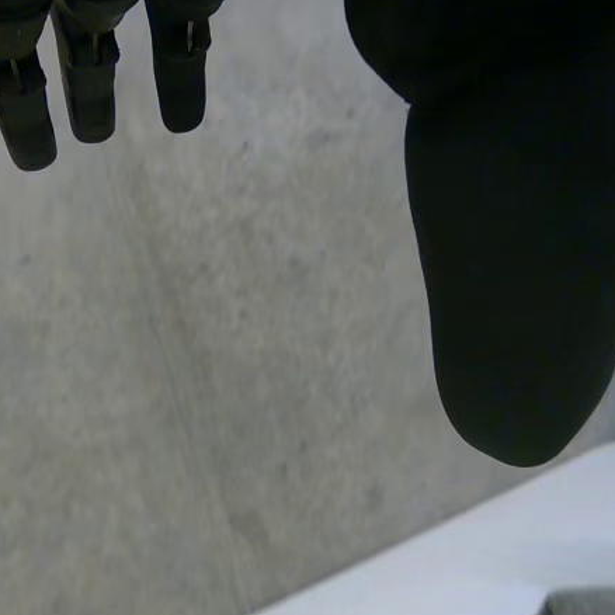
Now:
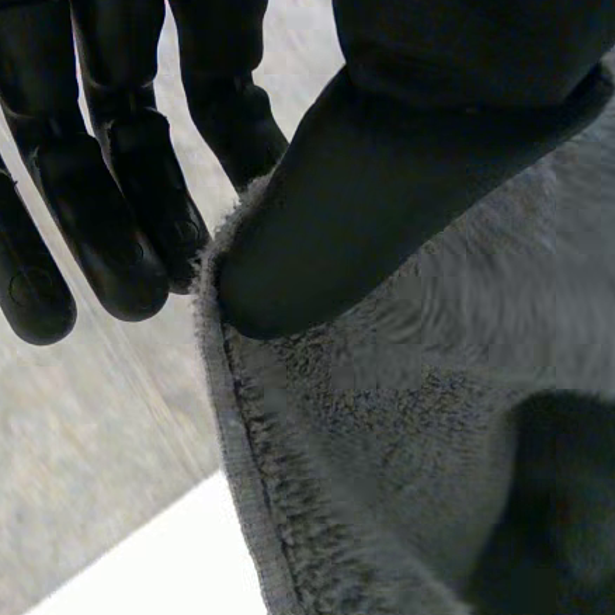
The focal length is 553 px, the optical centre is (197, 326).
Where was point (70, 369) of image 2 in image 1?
[143, 465]
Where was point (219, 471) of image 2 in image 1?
[274, 609]
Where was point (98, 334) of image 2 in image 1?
[179, 435]
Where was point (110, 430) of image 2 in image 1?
[167, 537]
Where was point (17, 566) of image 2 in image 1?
out of view
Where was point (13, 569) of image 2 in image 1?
out of view
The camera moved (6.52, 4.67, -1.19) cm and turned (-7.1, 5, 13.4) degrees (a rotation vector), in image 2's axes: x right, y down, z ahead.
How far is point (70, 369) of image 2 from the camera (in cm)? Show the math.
Same point in image 1: (143, 465)
Lens distortion: small
With the camera's turn undone = (143, 465) rotated by (7.1, -5, -13.4) degrees = (122, 410)
Parallax in x = 122 - 70 = 52 px
Pixels from centre = 122 - 197 = -75 px
Depth = (focal length * move right - pixels from centre * move ahead) / parallax = (553 * 6.52 - (-75) * (-1.19)) / 52 = (3605.56 - 89.25) / 52 = 3516.31 / 52 = 67.6 cm
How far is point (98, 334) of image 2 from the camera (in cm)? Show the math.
Same point in image 1: (179, 435)
Lens distortion: small
With the camera's turn undone = (179, 435) rotated by (7.1, -5, -13.4) degrees = (149, 373)
Parallax in x = 149 - 98 = 51 px
Pixels from centre = 149 - 197 = -48 px
Depth = (focal length * move right - pixels from centre * move ahead) / parallax = (553 * 6.52 - (-48) * (-1.19)) / 51 = (3605.56 - 57.12) / 51 = 3548.44 / 51 = 69.6 cm
